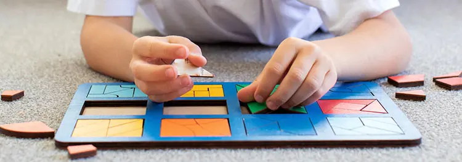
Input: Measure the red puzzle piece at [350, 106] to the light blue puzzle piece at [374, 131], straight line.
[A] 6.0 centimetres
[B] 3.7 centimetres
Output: [A]
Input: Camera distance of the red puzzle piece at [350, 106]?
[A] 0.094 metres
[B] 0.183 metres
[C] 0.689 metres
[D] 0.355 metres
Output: [C]
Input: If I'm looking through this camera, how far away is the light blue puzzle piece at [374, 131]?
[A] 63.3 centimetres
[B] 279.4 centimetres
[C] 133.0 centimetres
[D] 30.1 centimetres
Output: [A]
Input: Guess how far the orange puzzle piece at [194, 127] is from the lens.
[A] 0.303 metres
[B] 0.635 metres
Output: [B]
